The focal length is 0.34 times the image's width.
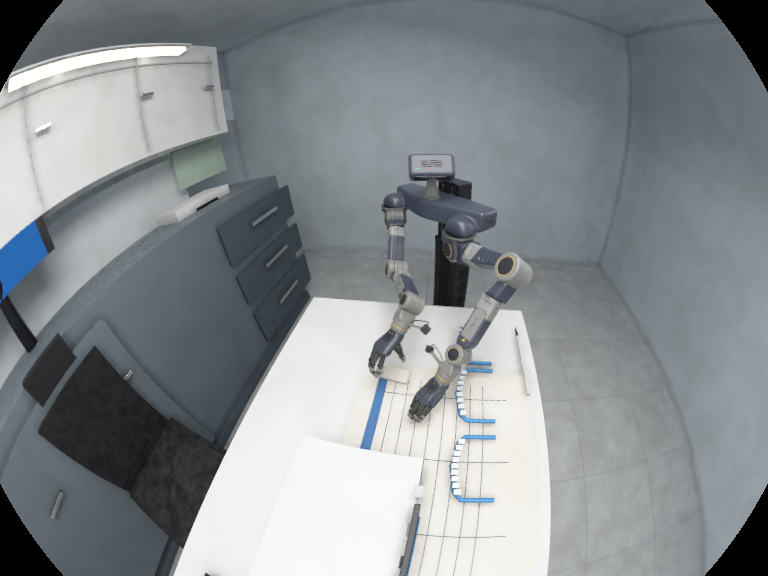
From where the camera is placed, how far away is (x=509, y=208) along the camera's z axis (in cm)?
265.3

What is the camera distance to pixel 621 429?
3.612ft

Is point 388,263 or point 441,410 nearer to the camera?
point 441,410

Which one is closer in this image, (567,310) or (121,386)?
(121,386)

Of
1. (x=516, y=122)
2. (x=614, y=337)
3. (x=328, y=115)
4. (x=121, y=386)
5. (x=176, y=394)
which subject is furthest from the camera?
(x=328, y=115)

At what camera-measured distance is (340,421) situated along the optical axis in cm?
82.8

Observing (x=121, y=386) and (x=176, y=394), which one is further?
(x=176, y=394)

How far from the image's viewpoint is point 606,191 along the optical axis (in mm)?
2147

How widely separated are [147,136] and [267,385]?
1718 mm

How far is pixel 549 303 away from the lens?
2261 mm

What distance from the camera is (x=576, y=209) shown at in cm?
241.0

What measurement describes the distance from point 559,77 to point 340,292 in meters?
3.350

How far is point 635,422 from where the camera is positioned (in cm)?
109.0

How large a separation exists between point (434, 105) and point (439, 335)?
7.667ft

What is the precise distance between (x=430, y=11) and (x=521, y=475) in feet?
11.358

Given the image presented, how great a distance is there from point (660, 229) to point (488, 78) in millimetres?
2274

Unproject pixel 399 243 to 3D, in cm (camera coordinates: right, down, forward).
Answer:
(7.0, -20.0, 115.3)

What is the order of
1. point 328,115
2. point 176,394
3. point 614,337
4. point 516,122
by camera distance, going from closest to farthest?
point 176,394, point 614,337, point 516,122, point 328,115

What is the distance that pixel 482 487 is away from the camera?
581mm

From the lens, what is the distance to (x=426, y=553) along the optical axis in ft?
1.434

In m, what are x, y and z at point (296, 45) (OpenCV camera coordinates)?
(-0.984, -2.728, 1.893)

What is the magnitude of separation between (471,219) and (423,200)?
226 mm

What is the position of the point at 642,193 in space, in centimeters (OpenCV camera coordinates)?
(274.8, -100.4, 164.1)
